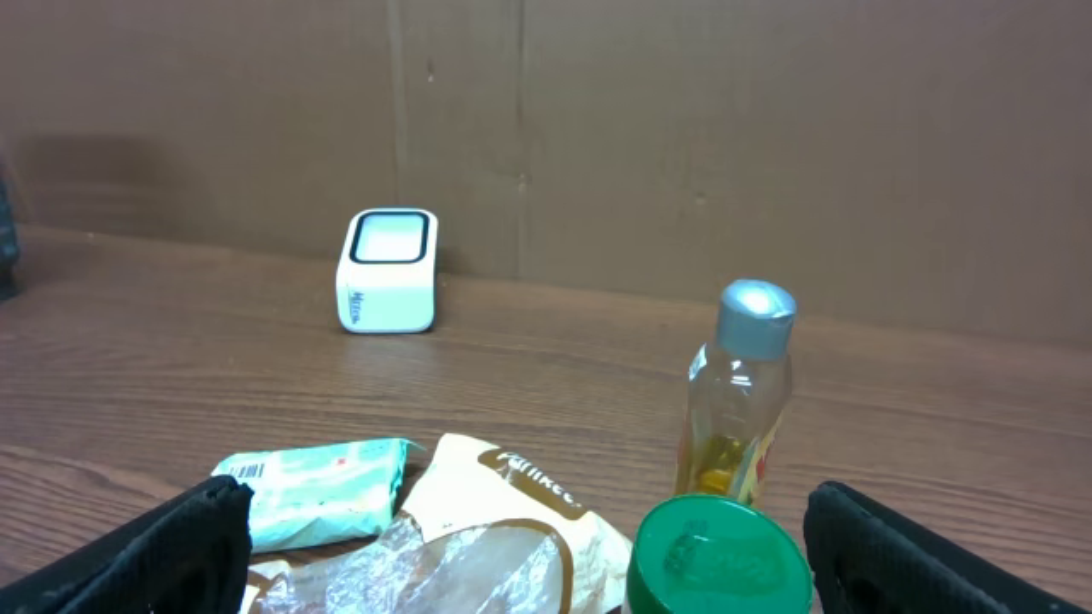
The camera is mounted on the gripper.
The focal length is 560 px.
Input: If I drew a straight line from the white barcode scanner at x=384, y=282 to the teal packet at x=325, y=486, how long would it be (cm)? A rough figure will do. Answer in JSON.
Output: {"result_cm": 23}
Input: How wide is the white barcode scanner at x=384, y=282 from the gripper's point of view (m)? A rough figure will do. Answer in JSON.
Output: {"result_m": 0.09}
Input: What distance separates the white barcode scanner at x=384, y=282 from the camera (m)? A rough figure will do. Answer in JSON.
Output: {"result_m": 0.51}
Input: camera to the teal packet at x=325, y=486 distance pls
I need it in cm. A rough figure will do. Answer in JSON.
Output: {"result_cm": 31}
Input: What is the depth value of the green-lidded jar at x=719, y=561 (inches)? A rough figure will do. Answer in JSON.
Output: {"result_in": 8}
